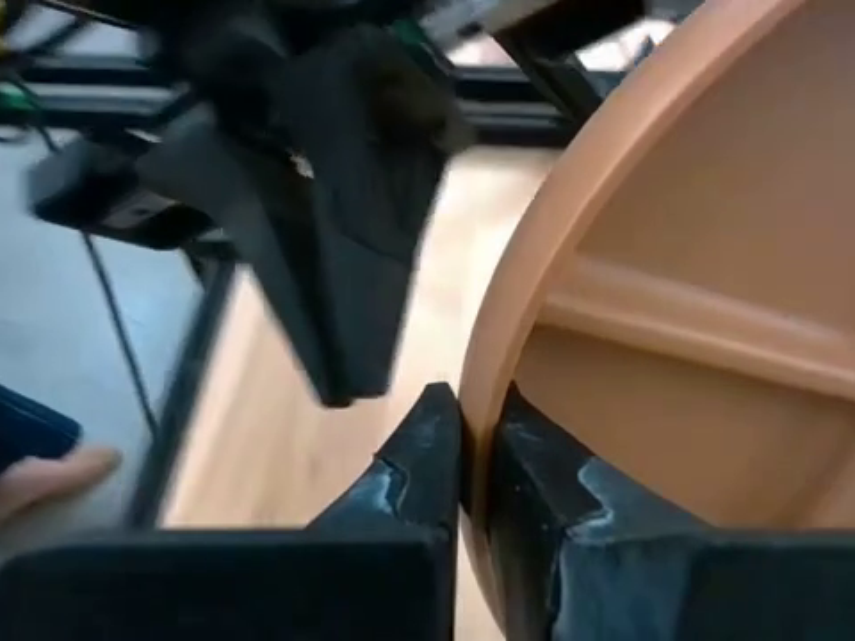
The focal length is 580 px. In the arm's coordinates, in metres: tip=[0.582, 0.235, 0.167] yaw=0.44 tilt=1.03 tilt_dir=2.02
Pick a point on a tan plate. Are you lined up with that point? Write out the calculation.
Tan plate: pixel (729, 314)
Where the gripper would land if lowered vertically: (460, 413)
Offset right in the picture ≈ 0.051 m
Offset up in the picture ≈ 0.015 m
Picture right, in the arm's axes = (cos(yaw), sin(yaw)) = (cos(0.44), sin(0.44)) = (0.905, 0.426)
Picture up, in the arm's axes = (-sin(yaw), cos(yaw)) = (-0.426, 0.905)
Move = offset right × picture right + offset up × picture up = 0.051 × (0.905, 0.426) + 0.015 × (-0.426, 0.905) = (0.040, 0.035) m
Target = tip + move = (0.582, 0.235) + (0.040, 0.035) = (0.622, 0.270) m
Length of the move = √(0.040² + 0.035²) = 0.053 m
Lined up (within 0.02 m)? 0.053 ≥ 0.02, so no
